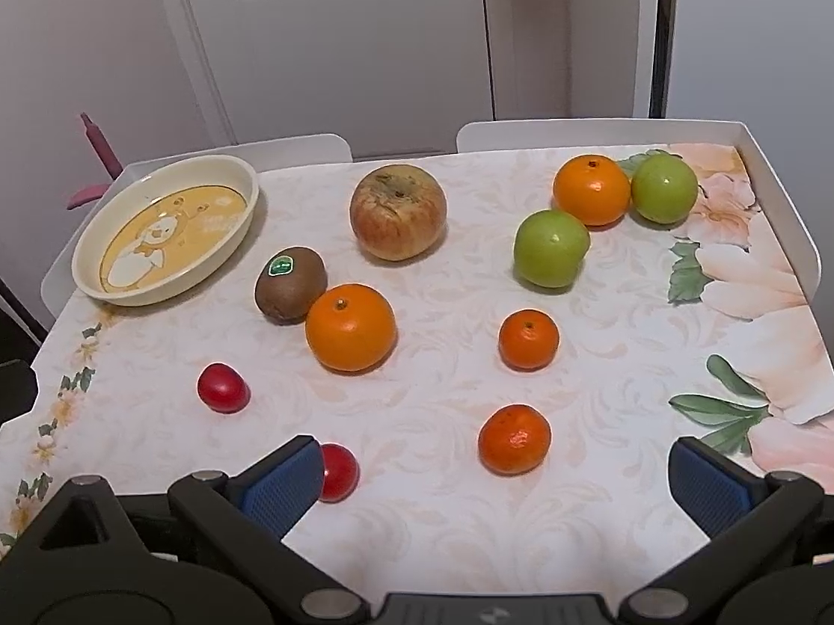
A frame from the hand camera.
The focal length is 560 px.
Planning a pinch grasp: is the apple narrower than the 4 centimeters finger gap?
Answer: no
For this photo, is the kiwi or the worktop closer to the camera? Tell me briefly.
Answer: the worktop
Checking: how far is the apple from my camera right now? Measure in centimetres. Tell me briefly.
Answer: Somewhere near 38.2 centimeters.
